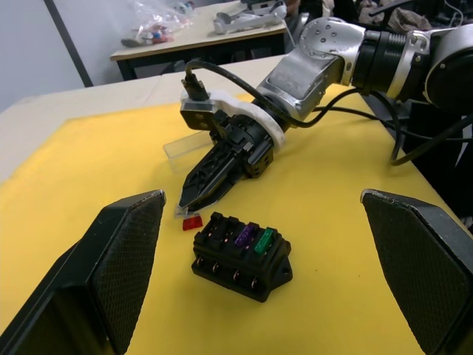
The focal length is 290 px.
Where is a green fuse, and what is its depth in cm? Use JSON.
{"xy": [264, 241], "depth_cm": 19.6}
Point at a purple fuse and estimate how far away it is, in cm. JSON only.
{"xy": [244, 236], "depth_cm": 20.6}
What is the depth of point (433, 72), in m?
0.25
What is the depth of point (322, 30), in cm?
28.6
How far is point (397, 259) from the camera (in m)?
0.08
